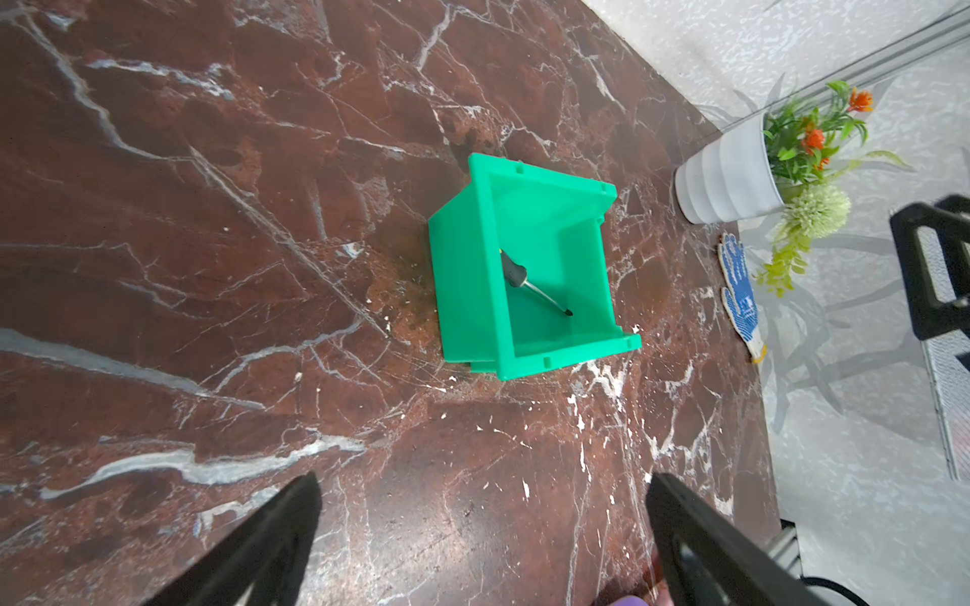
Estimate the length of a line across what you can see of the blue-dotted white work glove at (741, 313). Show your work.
Physical span ≈ 22.0 cm
Edge pixels: (723, 233), (753, 361)
Span in pixels = sqrt((753 - 723)^2 + (361 - 233)^2) = 131 px
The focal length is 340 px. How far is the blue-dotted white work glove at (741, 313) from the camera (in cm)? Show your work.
Distance = focal length * physical span / span in pixels = 340 * 22.0 / 131 = 57.1 cm
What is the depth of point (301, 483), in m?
0.087
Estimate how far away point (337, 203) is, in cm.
21.9
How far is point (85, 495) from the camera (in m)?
0.141
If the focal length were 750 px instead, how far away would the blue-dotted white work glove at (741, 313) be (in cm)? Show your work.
Distance = focal length * physical span / span in pixels = 750 * 22.0 / 131 = 126.0 cm
